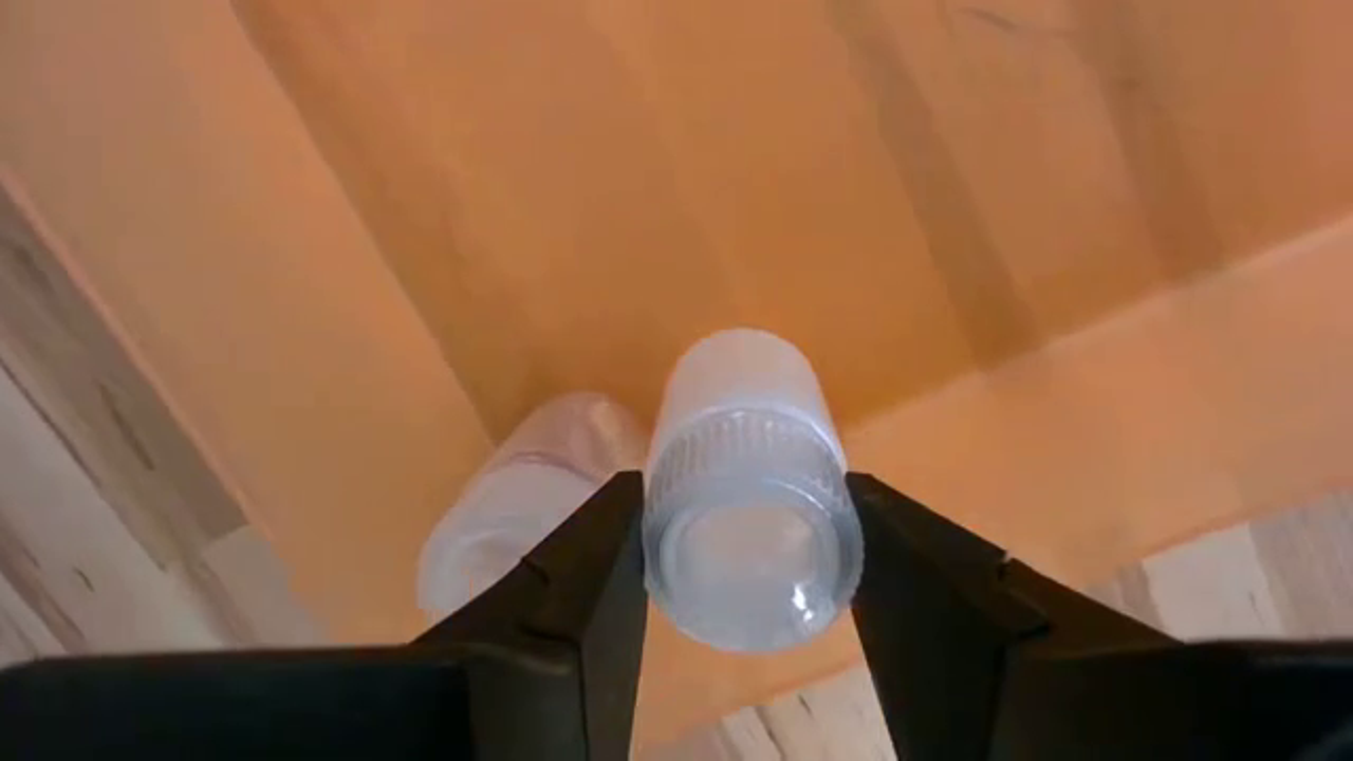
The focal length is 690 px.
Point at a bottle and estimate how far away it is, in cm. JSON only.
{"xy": [753, 546], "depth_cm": 9.5}
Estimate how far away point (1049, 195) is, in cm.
14.7
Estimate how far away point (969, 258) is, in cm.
15.2
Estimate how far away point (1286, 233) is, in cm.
14.6
